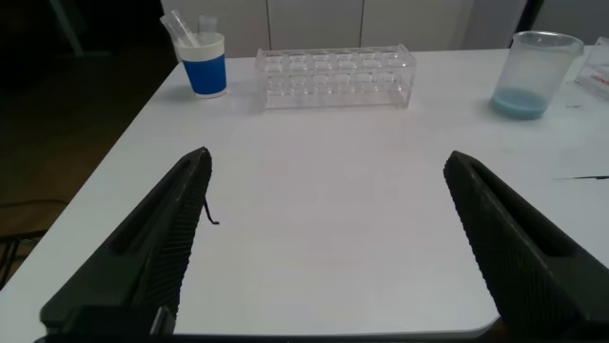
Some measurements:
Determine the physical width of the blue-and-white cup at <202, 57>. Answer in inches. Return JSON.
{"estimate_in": 2.6}
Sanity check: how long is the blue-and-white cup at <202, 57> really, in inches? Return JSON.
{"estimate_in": 4.1}
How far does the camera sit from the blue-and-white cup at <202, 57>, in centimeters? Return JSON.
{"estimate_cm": 48.1}
